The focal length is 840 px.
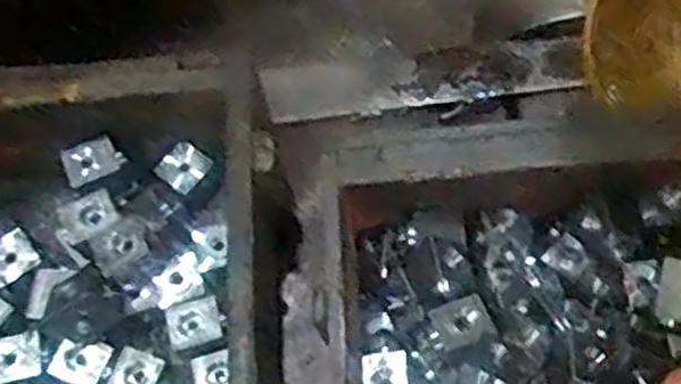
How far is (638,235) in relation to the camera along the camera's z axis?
51.3 cm

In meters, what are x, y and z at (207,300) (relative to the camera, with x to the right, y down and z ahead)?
(-0.089, 0.073, 0.581)

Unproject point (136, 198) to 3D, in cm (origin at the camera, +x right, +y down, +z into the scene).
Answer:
(-14.3, 0.4, 61.1)

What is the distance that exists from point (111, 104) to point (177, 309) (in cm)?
14.2

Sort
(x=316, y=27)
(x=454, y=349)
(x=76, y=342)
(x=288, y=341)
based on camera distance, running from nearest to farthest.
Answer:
(x=454, y=349) → (x=76, y=342) → (x=288, y=341) → (x=316, y=27)

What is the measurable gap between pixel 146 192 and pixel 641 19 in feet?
1.26

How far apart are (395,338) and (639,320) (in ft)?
0.50

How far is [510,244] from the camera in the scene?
52.6 cm

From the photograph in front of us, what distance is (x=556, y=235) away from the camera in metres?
0.53

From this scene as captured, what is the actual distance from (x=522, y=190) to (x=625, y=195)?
0.213ft

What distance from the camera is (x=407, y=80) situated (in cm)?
69.2

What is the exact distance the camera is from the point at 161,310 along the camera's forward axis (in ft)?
1.92

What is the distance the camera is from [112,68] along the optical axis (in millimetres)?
562

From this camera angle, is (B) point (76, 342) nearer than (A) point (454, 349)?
No

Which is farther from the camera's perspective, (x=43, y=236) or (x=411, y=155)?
(x=43, y=236)

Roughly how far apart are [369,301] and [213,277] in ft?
0.36

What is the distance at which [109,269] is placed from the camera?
56.6 centimetres

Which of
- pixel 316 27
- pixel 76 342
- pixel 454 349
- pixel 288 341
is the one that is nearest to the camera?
pixel 454 349

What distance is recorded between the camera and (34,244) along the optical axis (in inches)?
24.40

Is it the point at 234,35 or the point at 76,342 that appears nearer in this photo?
the point at 76,342

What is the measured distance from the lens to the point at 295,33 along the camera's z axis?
0.88 m

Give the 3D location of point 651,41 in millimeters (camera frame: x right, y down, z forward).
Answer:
(236, -114, 616)

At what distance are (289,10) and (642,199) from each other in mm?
483
